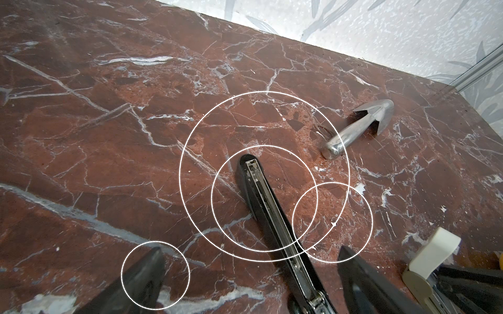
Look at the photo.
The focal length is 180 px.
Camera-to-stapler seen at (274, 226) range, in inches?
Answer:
In camera coordinates, the stapler seen at (274, 226) has a depth of 6.7 inches.
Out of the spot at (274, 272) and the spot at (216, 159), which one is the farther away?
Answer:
Between the spot at (274, 272) and the spot at (216, 159), the greater distance from the camera belongs to the spot at (216, 159).
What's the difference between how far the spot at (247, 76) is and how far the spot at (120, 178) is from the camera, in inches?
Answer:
Along the optical axis, the spot at (247, 76) is offset behind the spot at (120, 178) by 5.5 inches.
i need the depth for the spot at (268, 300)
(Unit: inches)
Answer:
The spot at (268, 300) appears at a camera distance of 6.4 inches.
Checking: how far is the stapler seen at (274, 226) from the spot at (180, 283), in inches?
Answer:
In the real scene, the stapler seen at (274, 226) and the spot at (180, 283) are separated by 3.7 inches, point to point.
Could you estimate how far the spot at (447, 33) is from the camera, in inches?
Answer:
The depth of the spot at (447, 33) is 19.6 inches.
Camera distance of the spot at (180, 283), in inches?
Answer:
The spot at (180, 283) appears at a camera distance of 6.0 inches.
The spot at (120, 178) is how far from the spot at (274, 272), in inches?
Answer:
A straight line from the spot at (274, 272) to the spot at (120, 178) would be 7.0 inches long.
